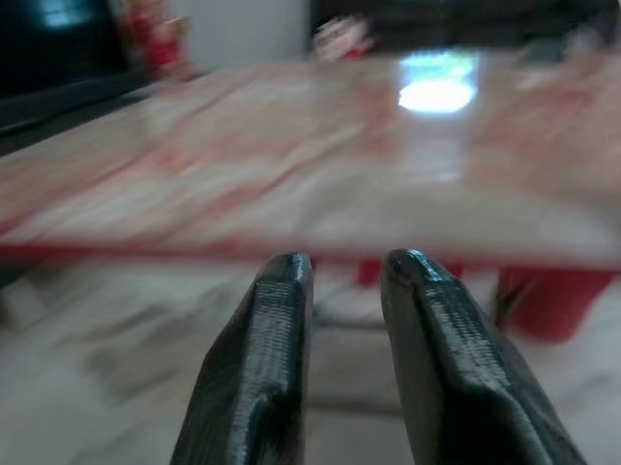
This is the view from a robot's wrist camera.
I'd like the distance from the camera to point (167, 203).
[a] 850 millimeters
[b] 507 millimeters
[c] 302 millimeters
[c]
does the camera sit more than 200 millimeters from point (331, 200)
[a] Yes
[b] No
[a]
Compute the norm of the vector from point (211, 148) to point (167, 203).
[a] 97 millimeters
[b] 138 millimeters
[b]
